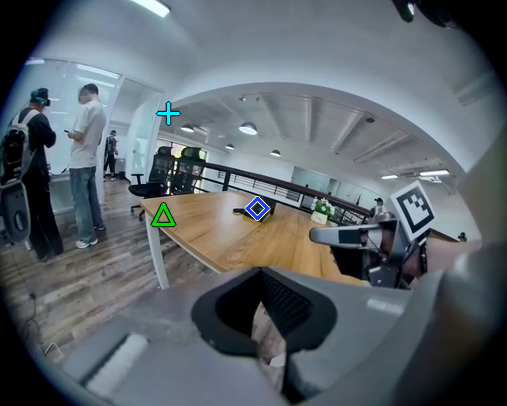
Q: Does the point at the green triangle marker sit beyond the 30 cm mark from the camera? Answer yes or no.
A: Yes
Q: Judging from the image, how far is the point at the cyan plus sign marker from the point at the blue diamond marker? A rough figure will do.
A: 536 cm
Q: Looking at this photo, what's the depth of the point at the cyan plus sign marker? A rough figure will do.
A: 319 cm
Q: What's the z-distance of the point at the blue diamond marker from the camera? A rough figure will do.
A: 67 cm
